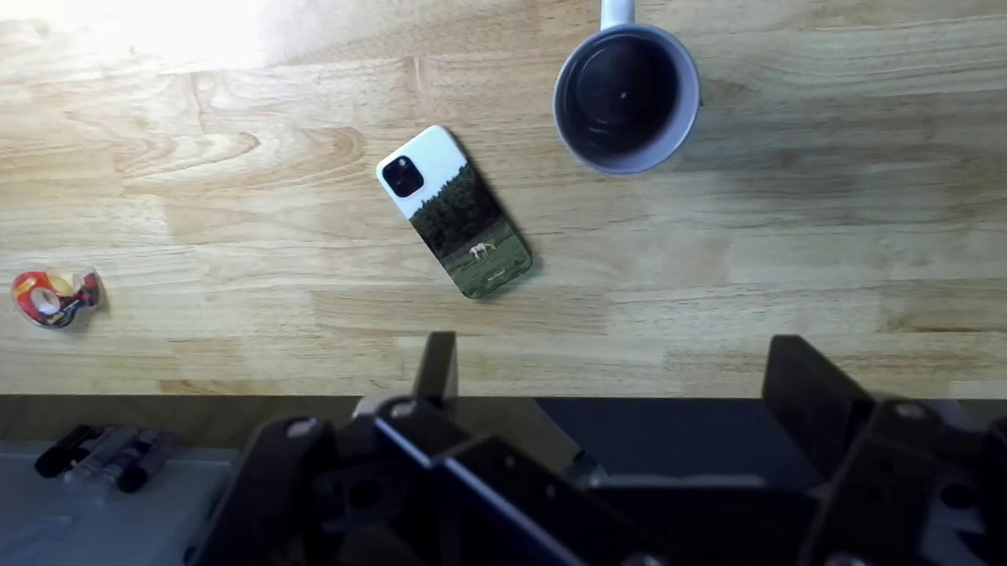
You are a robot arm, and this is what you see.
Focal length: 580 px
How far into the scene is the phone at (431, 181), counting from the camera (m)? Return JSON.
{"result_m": 0.490}
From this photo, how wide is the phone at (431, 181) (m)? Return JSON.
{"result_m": 0.074}
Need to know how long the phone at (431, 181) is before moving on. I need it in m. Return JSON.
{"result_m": 0.148}
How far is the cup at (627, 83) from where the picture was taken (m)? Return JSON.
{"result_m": 0.440}
